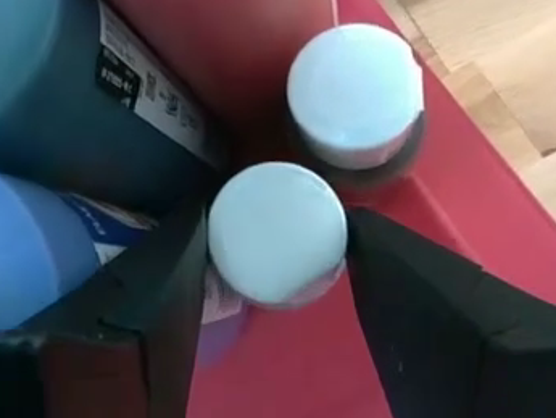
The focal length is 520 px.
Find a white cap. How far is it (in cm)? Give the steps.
Position in the image: (355, 73)
Endpoints: (287, 96), (423, 96)
Apparent size = 423 − 287 = 136 px
Physical size ≈ 2.6 cm
Depth = focal length × physical size ÷ apparent size = 520 × 2.6 ÷ 136 = 9.9 cm
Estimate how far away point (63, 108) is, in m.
0.090
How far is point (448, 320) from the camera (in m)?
0.066
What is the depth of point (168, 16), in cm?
9.3
